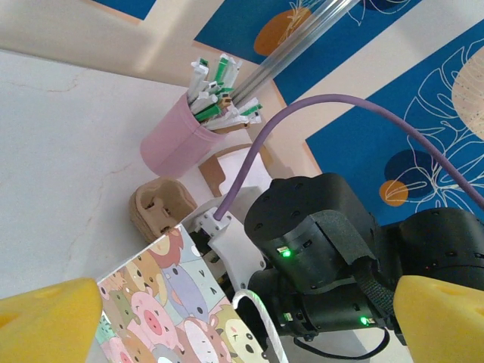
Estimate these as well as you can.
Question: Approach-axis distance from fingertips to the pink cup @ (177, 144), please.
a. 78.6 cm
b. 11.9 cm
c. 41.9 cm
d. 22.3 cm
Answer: c.

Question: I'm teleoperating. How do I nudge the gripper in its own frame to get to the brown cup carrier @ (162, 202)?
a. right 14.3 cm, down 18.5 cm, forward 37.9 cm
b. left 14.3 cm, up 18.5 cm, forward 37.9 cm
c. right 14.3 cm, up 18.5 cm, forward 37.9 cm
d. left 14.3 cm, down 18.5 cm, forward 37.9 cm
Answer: d.

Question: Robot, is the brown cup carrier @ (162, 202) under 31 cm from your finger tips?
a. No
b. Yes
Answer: a.

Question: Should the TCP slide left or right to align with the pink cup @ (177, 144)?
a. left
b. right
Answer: a.

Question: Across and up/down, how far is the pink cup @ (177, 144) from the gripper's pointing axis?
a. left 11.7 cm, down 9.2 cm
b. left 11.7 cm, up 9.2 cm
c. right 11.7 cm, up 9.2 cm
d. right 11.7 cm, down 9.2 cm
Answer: a.

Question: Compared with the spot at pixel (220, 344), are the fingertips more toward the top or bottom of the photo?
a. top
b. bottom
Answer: a.

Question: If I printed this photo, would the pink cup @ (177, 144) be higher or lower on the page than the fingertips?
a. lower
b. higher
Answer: b.

